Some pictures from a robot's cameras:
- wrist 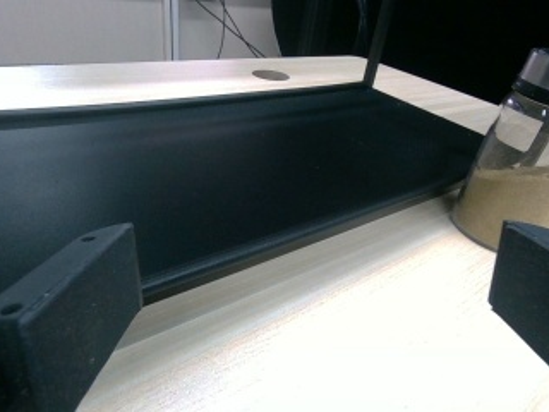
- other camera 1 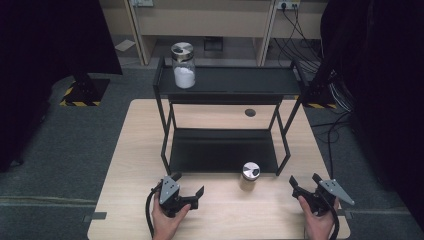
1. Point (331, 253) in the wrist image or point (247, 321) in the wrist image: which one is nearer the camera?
Point (247, 321) in the wrist image
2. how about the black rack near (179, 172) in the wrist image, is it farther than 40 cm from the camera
No
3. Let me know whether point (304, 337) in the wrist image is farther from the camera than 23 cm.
No
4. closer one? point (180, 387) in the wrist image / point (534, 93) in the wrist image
Point (180, 387) in the wrist image
